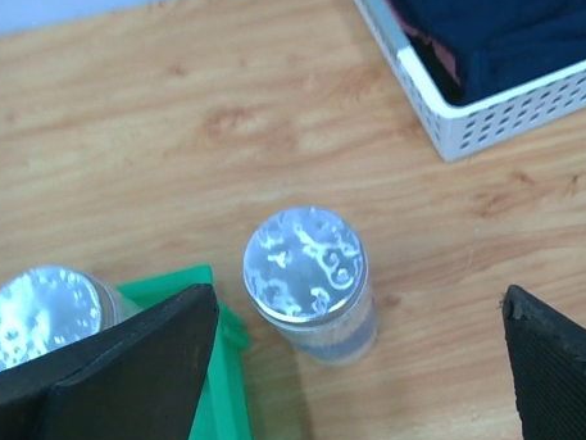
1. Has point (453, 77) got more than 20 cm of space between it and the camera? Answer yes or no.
yes
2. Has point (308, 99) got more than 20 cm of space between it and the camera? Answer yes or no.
yes
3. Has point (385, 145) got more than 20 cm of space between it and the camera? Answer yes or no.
yes
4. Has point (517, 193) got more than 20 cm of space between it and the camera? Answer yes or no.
yes
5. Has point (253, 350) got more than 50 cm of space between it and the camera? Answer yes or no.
no
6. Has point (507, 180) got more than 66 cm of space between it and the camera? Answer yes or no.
no
